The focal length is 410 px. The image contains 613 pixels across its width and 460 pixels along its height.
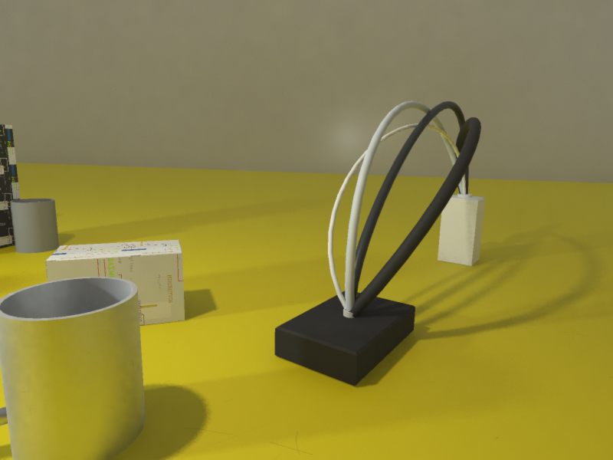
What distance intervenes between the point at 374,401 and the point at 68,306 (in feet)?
0.75

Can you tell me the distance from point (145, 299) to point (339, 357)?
21.7 cm

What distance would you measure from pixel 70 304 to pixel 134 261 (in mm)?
131

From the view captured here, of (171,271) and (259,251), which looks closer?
(171,271)

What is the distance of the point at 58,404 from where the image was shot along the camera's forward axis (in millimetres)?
221

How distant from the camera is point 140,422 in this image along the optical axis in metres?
0.26

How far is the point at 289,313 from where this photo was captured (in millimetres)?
465

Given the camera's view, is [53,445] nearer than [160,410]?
Yes

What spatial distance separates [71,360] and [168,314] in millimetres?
213

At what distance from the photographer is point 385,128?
1.398 feet

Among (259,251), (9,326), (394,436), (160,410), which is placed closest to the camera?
(9,326)

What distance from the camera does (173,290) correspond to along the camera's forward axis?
0.43 meters

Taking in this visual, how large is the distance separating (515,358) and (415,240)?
0.467ft

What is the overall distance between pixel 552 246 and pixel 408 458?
2.473ft

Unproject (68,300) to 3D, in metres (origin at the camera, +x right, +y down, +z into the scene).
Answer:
(-0.163, 0.048, 0.279)

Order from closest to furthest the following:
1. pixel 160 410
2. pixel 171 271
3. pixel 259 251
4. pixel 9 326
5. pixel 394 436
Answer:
1. pixel 9 326
2. pixel 394 436
3. pixel 160 410
4. pixel 171 271
5. pixel 259 251

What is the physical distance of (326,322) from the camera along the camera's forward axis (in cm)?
37.1

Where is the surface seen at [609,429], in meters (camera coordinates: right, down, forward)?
(0.207, 0.136, 0.278)

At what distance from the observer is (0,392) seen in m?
0.30

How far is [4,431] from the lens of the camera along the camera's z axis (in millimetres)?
263

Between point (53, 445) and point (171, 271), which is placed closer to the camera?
point (53, 445)

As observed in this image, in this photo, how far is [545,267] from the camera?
2.228ft

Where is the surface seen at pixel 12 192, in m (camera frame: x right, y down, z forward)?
(-0.535, -0.068, 0.740)
